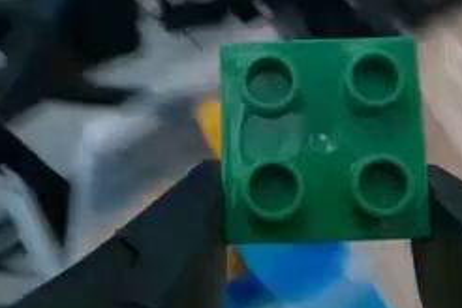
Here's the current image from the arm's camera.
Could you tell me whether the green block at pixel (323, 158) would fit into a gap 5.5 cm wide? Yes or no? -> yes
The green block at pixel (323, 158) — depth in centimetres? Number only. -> 9.1
